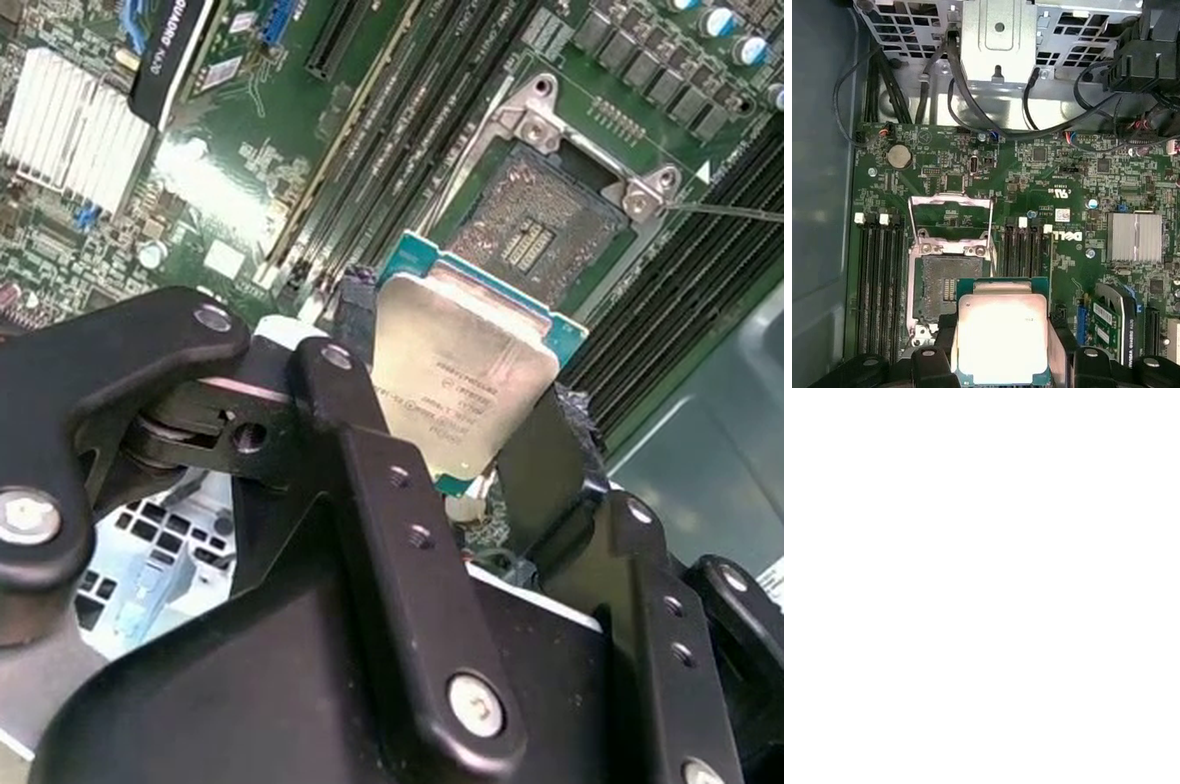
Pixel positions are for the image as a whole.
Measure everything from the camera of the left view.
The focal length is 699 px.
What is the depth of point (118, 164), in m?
0.248
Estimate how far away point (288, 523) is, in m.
0.095
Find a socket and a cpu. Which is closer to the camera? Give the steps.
Socket: pixel (562, 209), depth ≈ 25.4 cm
Cpu: pixel (462, 369), depth ≈ 14.7 cm
Compare the depths: 14.7 < 25.4
Closer: cpu
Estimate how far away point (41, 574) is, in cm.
5.8
